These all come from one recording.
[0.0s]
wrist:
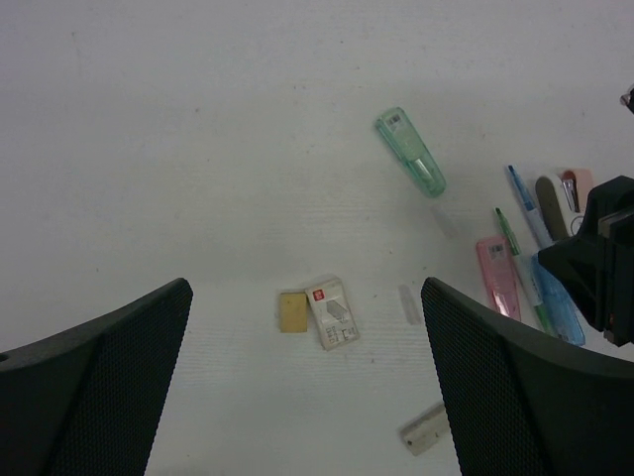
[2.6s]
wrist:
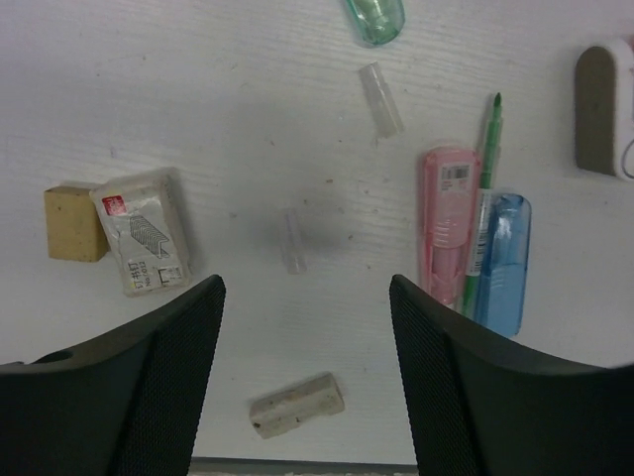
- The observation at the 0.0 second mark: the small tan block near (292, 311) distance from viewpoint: 32 centimetres
